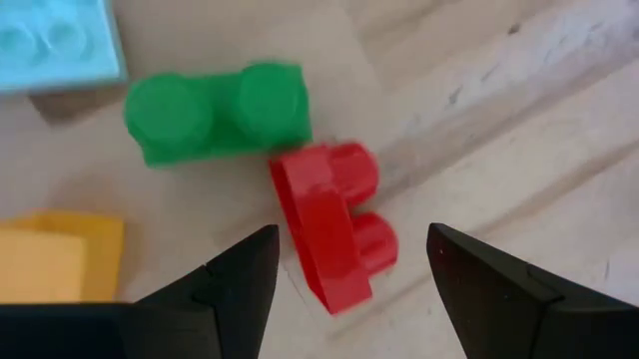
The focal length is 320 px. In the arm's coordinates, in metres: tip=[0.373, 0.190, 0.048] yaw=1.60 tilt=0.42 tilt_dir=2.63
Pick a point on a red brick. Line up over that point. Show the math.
Red brick: pixel (334, 234)
Where the gripper would land: (344, 232)
Offset right in the image ≈ -0.004 m
Offset up in the image ≈ 0.000 m
Image right, in the arm's axes = (cos(yaw), sin(yaw)) = (cos(1.60), sin(1.60)) = (-0.029, 1.000)
Image up, in the arm's axes = (-sin(yaw), cos(yaw)) = (-1.000, -0.029)
Move = offset right · image right + offset up · image up = -0.004 · (-0.029, 1.000) + 0.000 · (-1.000, -0.029) = (0.000, -0.004) m
Target = tip + move = (0.373, 0.190) + (0.000, -0.004) = (0.373, 0.186) m
Distance to move = √(0.000² + (-0.004)²) = 0.004 m
Lined up before moving (within 0.02 m)? 0.004 < 0.02, so yes
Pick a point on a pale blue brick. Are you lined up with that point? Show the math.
Pale blue brick: pixel (55, 41)
Where the gripper would land: (344, 232)
Offset right in the image ≈ -0.101 m
Offset up in the image ≈ 0.068 m
Image right, in the arm's axes = (cos(yaw), sin(yaw)) = (cos(1.60), sin(1.60)) = (-0.029, 1.000)
Image up, in the arm's axes = (-sin(yaw), cos(yaw)) = (-1.000, -0.029)
Move = offset right · image right + offset up · image up = -0.101 · (-0.029, 1.000) + 0.068 · (-1.000, -0.029) = (-0.065, -0.103) m
Target = tip + move = (0.373, 0.190) + (-0.065, -0.103) = (0.308, 0.087) m
Distance to move = √((-0.065)² + (-0.103)²) = 0.122 m
Lined up (within 0.02 m)? 0.122 ≥ 0.02, so no
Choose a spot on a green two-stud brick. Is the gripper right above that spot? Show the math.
Green two-stud brick: pixel (215, 112)
Where the gripper would land: (344, 232)
Offset right in the image ≈ -0.046 m
Offset up in the image ≈ 0.042 m
Image right, in the arm's axes = (cos(yaw), sin(yaw)) = (cos(1.60), sin(1.60)) = (-0.029, 1.000)
Image up, in the arm's axes = (-sin(yaw), cos(yaw)) = (-1.000, -0.029)
Move = offset right · image right + offset up · image up = -0.046 · (-0.029, 1.000) + 0.042 · (-1.000, -0.029) = (-0.041, -0.047) m
Target = tip + move = (0.373, 0.190) + (-0.041, -0.047) = (0.332, 0.143) m
Distance to move = √((-0.041)² + (-0.047)²) = 0.062 m
Lined up (within 0.02 m)? 0.062 ≥ 0.02, so no
